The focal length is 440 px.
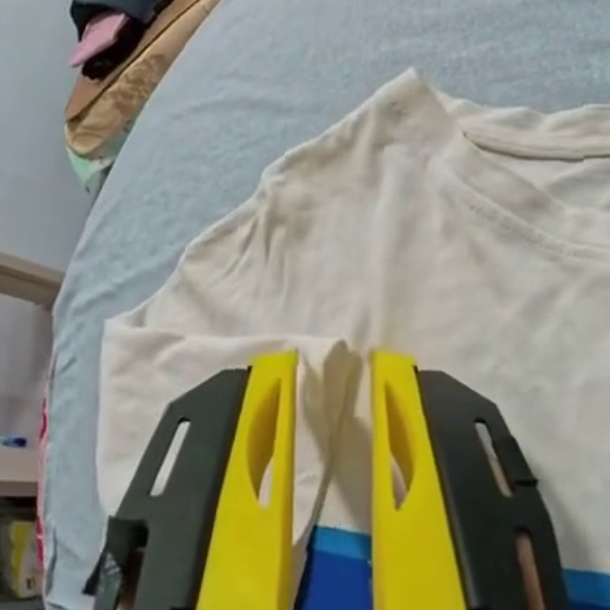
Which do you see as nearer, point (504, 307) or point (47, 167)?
point (504, 307)

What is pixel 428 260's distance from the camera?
0.20 m

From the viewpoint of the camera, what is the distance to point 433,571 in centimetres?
5.9

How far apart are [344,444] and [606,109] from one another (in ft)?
0.66

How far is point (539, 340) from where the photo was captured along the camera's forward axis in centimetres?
15.7

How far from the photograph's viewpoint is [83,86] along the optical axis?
1.83m

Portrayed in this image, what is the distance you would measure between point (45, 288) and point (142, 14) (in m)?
1.61

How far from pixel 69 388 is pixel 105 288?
0.11 metres

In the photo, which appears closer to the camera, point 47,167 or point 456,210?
point 456,210

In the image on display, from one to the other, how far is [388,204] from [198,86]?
0.29 m

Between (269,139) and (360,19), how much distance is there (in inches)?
4.51

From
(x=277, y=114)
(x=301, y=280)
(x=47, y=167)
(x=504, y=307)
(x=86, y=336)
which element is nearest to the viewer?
(x=504, y=307)

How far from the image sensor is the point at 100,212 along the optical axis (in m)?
0.47

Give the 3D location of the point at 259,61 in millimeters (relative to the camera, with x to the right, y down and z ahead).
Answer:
(-42, -212, 352)

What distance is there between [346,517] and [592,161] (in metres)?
0.20

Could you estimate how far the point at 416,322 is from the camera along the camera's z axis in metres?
0.19

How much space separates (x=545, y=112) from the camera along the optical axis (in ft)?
0.60

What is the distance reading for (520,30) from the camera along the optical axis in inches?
8.08

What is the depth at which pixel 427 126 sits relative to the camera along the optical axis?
0.21 meters

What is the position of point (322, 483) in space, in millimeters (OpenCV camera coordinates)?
(8, 84, 195)

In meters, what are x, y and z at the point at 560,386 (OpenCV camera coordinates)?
(0.098, 0.029, 0.146)

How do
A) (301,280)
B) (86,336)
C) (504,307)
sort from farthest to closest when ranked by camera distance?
(86,336) → (301,280) → (504,307)

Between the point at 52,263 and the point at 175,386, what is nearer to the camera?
the point at 175,386
